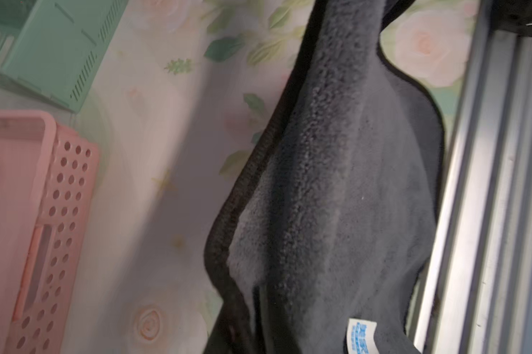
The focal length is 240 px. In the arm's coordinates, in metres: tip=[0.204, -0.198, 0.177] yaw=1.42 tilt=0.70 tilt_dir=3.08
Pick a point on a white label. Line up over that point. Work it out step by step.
White label: pixel (364, 332)
Where the gripper would land: (253, 284)
Offset right in the image ≈ 0.082 m
Offset up in the image ≈ -0.065 m
Image right, in the arm's axes = (cos(yaw), sin(yaw)) = (cos(1.42), sin(1.42)) = (0.150, 0.989)
Image up, in the arm's axes = (-sin(yaw), cos(yaw)) = (-0.989, 0.150)
Move = offset right × image right + offset up × image up = 0.082 × (0.150, 0.989) + (-0.065) × (-0.989, 0.150) = (0.077, 0.071) m
New position = tip + move = (0.204, -0.198) + (0.077, 0.071) = (0.281, -0.127) m
Distance to move = √(0.077² + 0.071²) = 0.105 m
Lined up before moving (within 0.02 m)? 0.105 ≥ 0.02, so no
